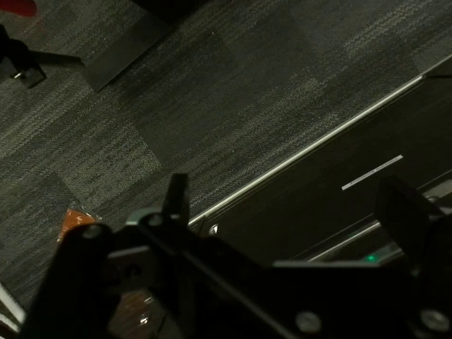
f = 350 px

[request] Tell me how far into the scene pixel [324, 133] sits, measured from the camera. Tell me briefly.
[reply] About 97.9 cm.
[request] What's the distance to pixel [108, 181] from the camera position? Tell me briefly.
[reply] 107.4 cm.
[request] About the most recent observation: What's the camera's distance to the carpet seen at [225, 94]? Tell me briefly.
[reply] 97.6 cm from the camera.
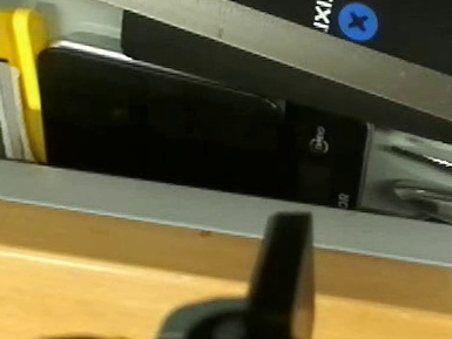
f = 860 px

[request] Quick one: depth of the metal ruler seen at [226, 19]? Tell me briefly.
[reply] Around 47.1 cm.
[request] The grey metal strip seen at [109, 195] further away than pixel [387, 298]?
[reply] Yes
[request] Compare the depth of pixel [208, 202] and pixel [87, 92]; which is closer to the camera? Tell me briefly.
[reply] Pixel [208, 202] is nearer the lens.
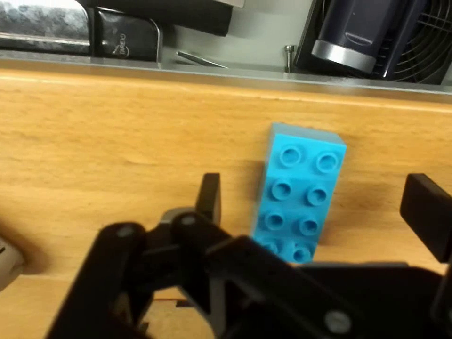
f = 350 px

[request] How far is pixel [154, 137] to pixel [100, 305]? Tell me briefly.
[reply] Roughly 10.1 cm in a straight line.
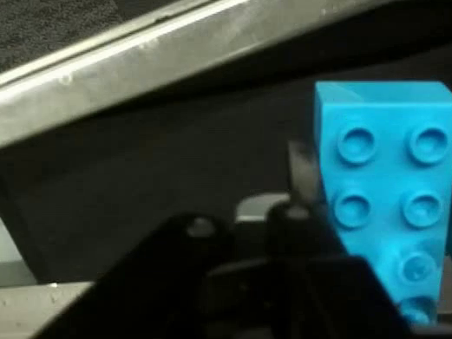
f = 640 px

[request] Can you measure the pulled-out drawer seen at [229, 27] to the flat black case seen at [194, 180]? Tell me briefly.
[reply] Around 7.8 cm.
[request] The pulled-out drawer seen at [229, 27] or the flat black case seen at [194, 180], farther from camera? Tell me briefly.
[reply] The flat black case, it's more distant.
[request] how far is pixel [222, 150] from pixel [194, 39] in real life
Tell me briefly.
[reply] About 5.7 cm apart.
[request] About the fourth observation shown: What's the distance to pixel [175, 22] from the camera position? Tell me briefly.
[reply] Somewhere near 19.6 cm.
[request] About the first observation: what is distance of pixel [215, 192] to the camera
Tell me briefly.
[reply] Estimated at 105.3 cm.
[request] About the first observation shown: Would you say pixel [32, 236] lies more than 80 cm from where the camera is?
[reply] Yes
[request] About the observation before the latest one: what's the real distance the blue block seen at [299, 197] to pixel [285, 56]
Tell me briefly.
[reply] It comes to 17.6 cm.
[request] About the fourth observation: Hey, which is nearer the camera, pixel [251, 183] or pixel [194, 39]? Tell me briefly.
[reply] Pixel [194, 39] is in front.
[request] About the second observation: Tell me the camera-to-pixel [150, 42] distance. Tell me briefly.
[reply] Depth: 50.0 cm.
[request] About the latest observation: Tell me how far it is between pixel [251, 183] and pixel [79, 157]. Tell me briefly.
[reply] roughly 7.5 cm
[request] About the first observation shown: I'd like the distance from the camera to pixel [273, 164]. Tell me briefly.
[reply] 101.4 cm.
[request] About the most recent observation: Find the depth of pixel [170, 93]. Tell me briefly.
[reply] 24.1 cm.
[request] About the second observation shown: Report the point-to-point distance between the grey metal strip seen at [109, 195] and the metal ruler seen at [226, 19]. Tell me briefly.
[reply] Straight line: 11.2 cm.
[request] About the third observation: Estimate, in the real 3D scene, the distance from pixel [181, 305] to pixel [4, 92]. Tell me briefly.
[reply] Close to 14.6 cm.
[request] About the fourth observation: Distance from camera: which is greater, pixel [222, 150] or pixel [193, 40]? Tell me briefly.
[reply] Pixel [222, 150] is further.
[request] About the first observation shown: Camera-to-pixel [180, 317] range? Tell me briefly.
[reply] I'd estimate 10.1 cm.
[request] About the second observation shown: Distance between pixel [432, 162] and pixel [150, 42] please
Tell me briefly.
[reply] Straight line: 17.4 cm.
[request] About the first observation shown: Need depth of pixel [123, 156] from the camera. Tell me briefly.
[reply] I'd estimate 104.8 cm.
